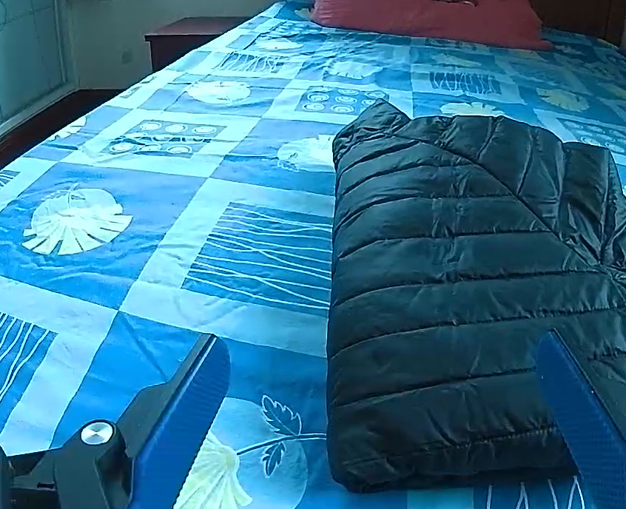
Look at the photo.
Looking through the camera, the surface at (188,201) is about 0.50 meters away.
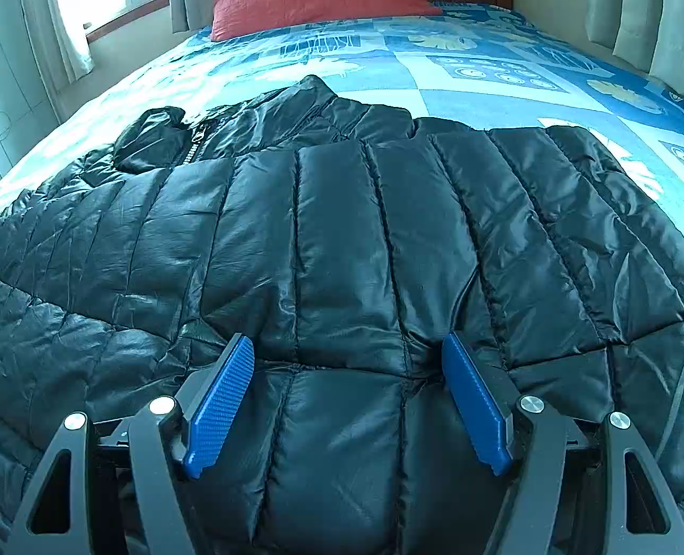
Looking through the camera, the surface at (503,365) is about 0.10 meters away.
